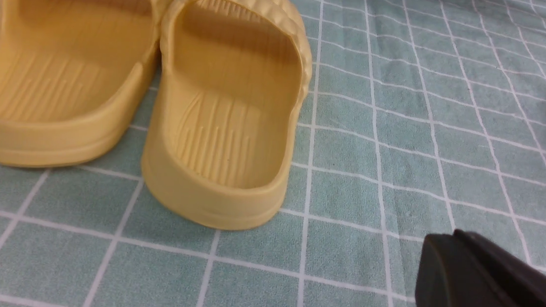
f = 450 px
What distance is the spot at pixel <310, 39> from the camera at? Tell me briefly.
The distance from the camera to the spot at pixel <310, 39> is 39.3 cm.
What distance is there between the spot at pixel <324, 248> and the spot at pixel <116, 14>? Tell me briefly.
Going straight from the spot at pixel <324, 248> to the spot at pixel <116, 14> covers 22.6 cm.
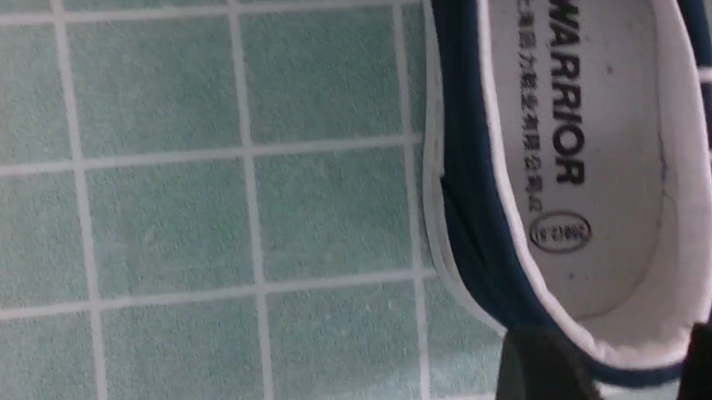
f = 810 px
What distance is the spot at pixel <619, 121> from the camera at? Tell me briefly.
The distance from the camera to the spot at pixel <619, 121> is 24.8 cm.
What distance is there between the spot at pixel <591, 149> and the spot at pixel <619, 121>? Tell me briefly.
Going straight from the spot at pixel <591, 149> to the spot at pixel <619, 121> covers 1.3 cm.
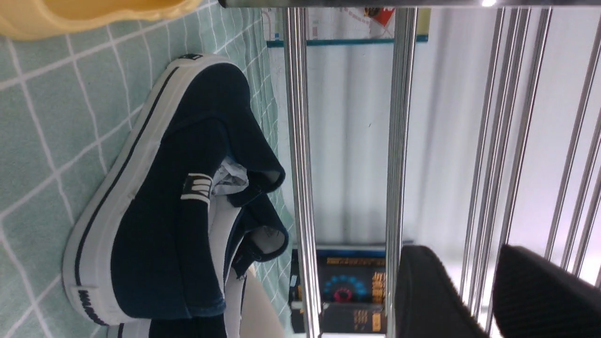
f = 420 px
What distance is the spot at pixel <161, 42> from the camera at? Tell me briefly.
The distance from the camera to the spot at pixel <161, 42> is 32.2 cm.
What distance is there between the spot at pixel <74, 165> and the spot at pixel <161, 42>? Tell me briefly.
Going straight from the spot at pixel <74, 165> to the spot at pixel <161, 42> covers 13.8 cm.
